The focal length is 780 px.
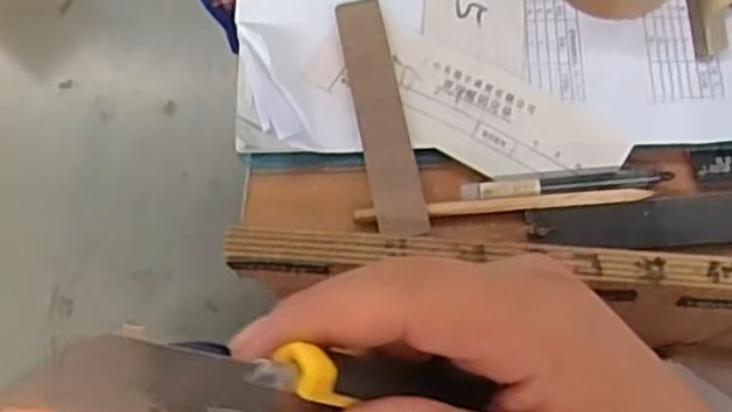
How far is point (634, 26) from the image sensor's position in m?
0.471

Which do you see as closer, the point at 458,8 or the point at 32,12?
the point at 458,8

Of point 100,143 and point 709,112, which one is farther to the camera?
point 100,143

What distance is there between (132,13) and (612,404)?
1638mm

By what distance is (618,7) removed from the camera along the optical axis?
18.23 inches

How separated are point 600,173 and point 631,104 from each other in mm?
47

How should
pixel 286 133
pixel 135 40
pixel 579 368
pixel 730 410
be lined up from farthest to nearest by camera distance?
pixel 135 40
pixel 730 410
pixel 286 133
pixel 579 368

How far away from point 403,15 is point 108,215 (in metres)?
1.184

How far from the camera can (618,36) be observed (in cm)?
46.7

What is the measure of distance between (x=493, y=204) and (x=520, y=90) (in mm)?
72

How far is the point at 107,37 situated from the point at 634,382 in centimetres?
165.6

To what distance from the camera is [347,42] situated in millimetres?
469

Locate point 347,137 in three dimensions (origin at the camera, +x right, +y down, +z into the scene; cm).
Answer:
(-1.1, -4.0, 45.1)

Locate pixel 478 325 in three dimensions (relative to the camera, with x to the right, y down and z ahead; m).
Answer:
(0.026, 0.028, 0.181)

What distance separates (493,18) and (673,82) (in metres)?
0.113

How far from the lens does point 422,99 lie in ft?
1.497

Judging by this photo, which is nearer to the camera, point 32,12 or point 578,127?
point 578,127

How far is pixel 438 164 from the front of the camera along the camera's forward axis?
451mm

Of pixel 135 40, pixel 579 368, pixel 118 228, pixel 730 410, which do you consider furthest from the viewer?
pixel 135 40

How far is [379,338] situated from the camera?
0.589 feet

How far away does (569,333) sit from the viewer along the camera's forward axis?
185 millimetres

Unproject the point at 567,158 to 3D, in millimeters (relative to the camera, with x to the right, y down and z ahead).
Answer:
(115, -27, 443)

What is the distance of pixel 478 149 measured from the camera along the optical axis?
445 mm
